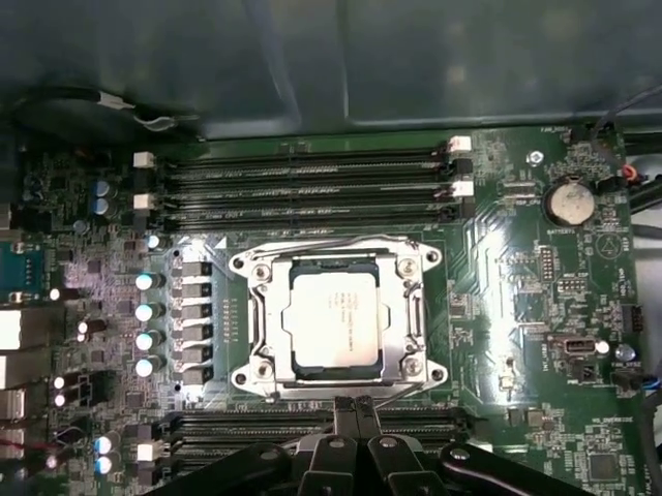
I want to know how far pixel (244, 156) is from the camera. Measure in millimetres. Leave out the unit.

203

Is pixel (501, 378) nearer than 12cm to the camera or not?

nope

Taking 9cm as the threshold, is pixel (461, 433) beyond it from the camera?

yep

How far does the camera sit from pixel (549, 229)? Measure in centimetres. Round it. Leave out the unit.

20

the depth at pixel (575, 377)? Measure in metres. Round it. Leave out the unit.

0.19

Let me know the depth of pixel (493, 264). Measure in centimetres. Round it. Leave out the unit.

20

